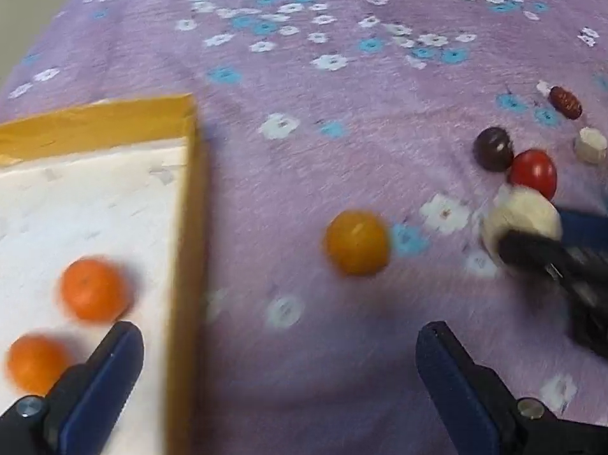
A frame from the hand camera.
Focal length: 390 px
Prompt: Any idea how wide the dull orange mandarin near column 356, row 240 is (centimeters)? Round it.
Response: Maybe 3 cm.

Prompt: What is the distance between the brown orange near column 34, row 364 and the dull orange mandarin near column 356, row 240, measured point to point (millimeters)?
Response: They're about 157 mm apart.

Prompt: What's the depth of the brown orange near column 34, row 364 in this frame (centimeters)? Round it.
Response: 14 cm or so.

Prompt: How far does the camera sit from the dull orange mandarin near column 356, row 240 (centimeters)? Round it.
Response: It's 17 cm away.

